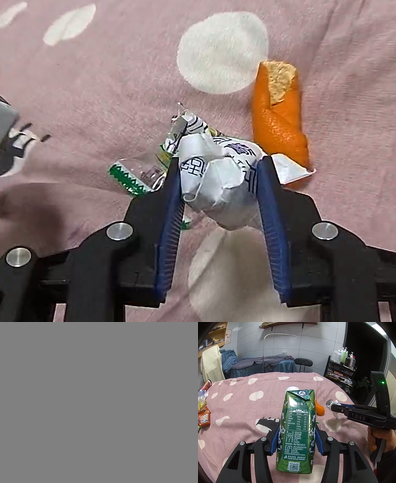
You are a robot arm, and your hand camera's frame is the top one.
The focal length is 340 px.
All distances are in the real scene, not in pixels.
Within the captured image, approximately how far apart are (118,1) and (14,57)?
141 mm

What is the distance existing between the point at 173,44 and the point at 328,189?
15.8cm

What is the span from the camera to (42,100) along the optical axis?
261 mm

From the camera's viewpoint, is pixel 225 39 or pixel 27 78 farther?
pixel 27 78

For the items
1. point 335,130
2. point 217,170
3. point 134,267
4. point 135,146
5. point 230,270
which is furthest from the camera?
point 135,146

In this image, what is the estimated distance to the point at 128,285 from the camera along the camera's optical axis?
0.074 meters

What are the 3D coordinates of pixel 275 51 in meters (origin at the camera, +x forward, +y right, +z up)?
(0.225, 0.055, 0.075)

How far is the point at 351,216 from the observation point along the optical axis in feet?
0.562

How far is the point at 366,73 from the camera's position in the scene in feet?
0.629

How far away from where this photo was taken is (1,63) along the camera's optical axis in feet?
1.135

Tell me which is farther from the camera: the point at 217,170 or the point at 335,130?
the point at 335,130

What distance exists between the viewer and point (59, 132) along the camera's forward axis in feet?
0.764

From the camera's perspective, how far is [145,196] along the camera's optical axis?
0.101m

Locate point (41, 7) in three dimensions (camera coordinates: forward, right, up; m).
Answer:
(0.403, -0.223, 0.200)

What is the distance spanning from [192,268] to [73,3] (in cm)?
34.9

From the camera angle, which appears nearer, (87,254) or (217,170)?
(87,254)

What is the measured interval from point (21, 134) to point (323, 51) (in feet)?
0.730

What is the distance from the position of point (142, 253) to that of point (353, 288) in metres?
0.049

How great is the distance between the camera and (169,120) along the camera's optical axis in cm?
23.2

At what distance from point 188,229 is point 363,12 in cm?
18.4

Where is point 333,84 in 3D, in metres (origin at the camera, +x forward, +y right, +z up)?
(0.206, 0.089, 0.048)

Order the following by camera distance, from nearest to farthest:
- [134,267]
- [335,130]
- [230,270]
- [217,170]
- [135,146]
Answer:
[134,267], [217,170], [230,270], [335,130], [135,146]

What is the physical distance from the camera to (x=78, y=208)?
177 millimetres
